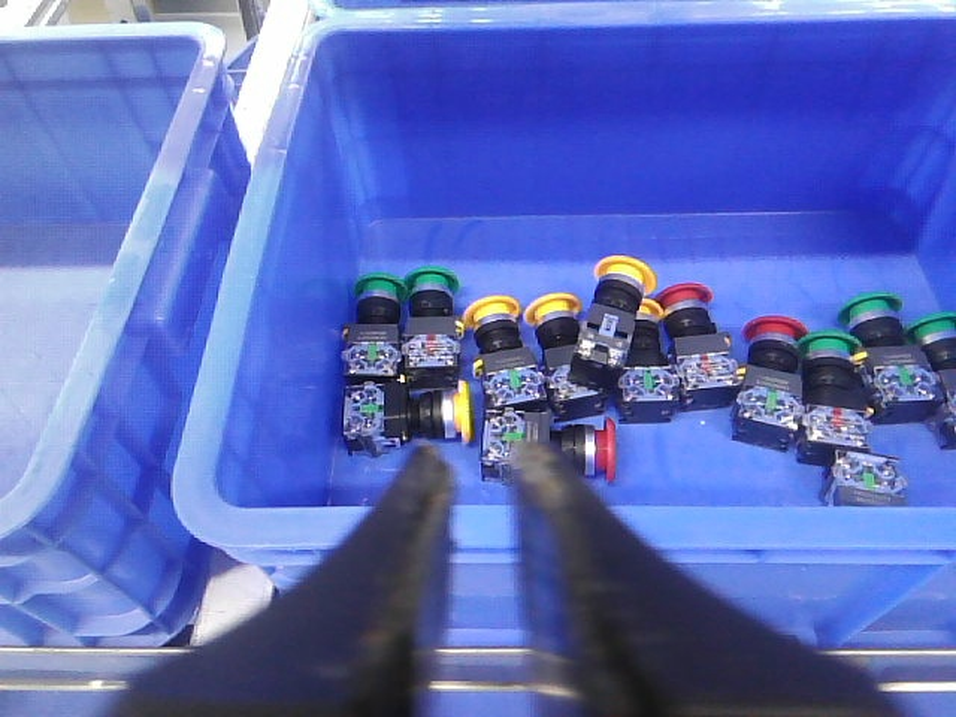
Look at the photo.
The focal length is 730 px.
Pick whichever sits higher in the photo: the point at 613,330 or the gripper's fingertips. The point at 613,330
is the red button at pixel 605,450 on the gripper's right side Yes
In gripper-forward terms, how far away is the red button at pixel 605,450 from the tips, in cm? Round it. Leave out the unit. 26
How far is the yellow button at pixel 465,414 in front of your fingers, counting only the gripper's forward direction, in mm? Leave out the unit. 281
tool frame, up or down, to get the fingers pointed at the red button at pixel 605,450 down
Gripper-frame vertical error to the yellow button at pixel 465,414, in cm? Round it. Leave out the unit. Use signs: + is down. 12
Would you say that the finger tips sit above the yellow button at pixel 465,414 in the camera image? No
